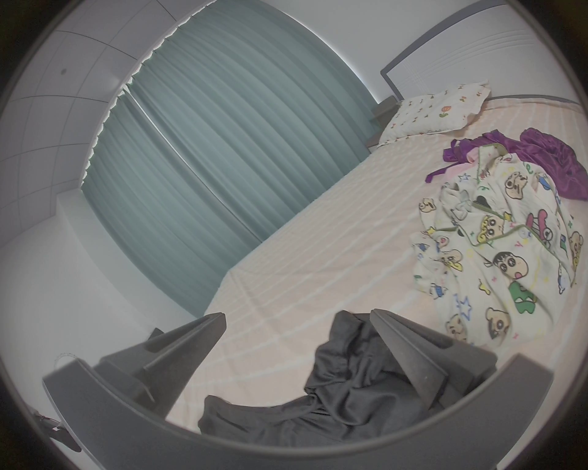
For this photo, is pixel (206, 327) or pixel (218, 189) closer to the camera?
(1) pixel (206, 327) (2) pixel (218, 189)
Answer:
1
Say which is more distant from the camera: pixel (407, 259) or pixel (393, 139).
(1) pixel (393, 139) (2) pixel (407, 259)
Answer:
1
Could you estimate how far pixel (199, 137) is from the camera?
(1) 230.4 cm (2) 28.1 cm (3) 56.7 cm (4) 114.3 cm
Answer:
4
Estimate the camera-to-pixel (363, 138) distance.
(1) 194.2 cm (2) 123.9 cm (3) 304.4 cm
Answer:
2
